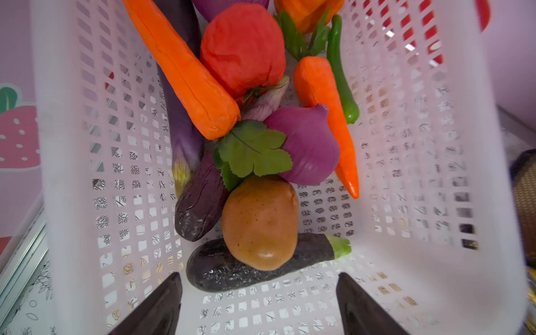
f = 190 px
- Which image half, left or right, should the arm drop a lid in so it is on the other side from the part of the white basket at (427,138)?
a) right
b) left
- b) left
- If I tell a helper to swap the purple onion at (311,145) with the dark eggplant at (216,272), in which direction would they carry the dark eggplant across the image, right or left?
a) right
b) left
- a) right
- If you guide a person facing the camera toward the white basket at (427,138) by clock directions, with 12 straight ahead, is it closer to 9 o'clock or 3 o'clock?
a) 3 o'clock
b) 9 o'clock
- b) 9 o'clock
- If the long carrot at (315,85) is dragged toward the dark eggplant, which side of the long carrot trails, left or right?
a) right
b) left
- a) right
